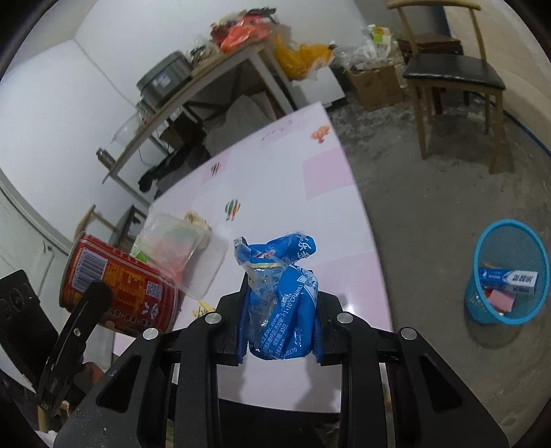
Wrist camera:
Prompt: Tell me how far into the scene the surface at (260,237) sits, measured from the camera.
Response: 29.3 centimetres.

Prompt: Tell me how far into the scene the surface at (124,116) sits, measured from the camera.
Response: 161.4 centimetres.

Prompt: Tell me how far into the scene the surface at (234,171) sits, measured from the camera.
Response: 45.8 centimetres.

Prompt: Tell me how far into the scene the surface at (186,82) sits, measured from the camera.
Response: 71.0 centimetres.

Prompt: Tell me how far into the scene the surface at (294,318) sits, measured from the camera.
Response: 8.4 centimetres.

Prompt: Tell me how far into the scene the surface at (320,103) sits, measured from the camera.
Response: 44.2 centimetres.

